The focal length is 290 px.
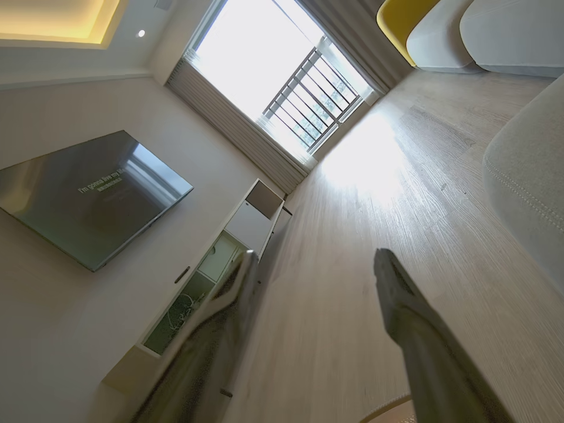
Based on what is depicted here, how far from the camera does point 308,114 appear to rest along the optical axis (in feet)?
10.886

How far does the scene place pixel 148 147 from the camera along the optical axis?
2.503 meters

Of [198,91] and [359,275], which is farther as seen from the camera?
[198,91]

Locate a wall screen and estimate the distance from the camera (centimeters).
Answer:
(83, 193), 175.1 centimeters

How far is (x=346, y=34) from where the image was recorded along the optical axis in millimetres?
2799

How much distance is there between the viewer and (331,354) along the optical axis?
3.071 ft

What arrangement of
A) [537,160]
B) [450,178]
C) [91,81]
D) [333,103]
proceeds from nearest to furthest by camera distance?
1. [537,160]
2. [450,178]
3. [91,81]
4. [333,103]

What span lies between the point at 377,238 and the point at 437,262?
380 mm

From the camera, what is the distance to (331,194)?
215.0 centimetres

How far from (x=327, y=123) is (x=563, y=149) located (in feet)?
10.448

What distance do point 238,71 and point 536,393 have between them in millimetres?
3534

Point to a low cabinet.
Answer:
(220, 270)

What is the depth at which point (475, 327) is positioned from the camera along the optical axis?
591 millimetres

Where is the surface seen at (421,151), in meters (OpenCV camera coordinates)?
(0.680, -0.293, 1.355)

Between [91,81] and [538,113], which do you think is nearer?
[538,113]

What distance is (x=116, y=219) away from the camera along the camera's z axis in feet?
5.776

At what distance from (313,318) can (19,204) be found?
150.3cm

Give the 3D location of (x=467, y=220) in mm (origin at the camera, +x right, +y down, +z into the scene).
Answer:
(549, 27, 807)

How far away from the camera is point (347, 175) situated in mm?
2104
